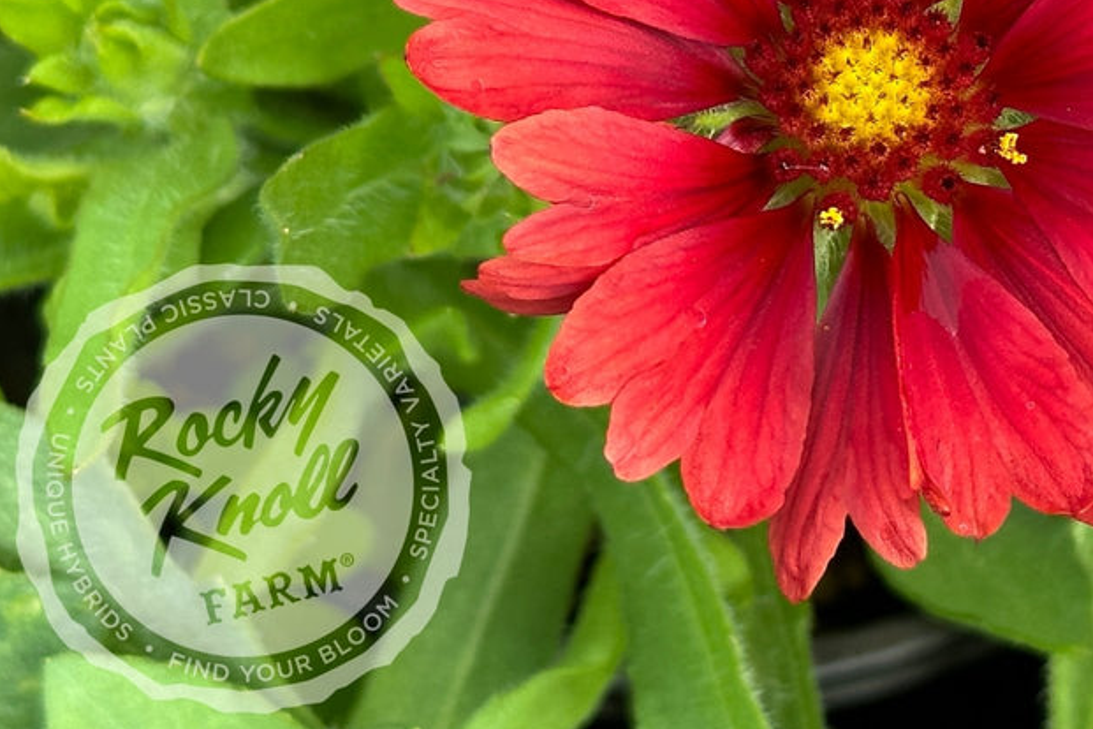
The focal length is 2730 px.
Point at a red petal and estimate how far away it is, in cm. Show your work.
Position in the image: (850, 439)
Edge pixels: (803, 597), (872, 240)
Apparent size = √((872 - 803)² + (597 - 240)²) = 364 px
Real size ≈ 3.0 cm
Distance = focal length × real size / apparent size = 2730 × 3.0 / 364 = 22.5 cm
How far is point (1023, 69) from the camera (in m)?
0.243
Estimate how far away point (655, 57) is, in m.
0.234
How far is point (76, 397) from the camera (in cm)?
25.8
